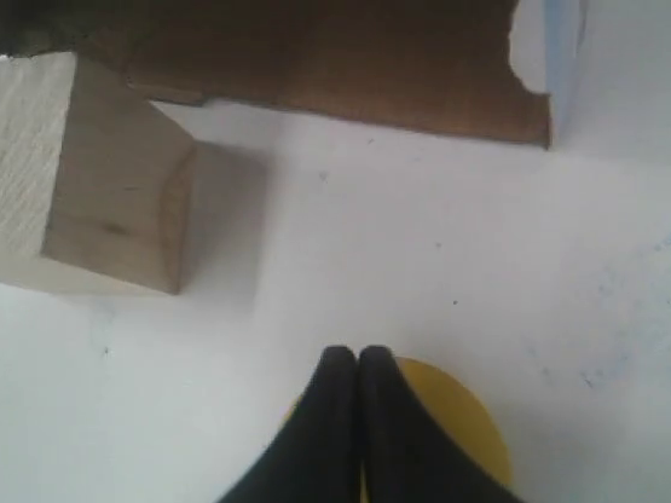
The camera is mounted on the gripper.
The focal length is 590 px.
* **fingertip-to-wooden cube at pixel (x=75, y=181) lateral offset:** 7.8 cm to the left
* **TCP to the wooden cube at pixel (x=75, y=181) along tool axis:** 7.0 cm
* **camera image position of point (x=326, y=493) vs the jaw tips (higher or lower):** lower
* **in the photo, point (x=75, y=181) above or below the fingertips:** above
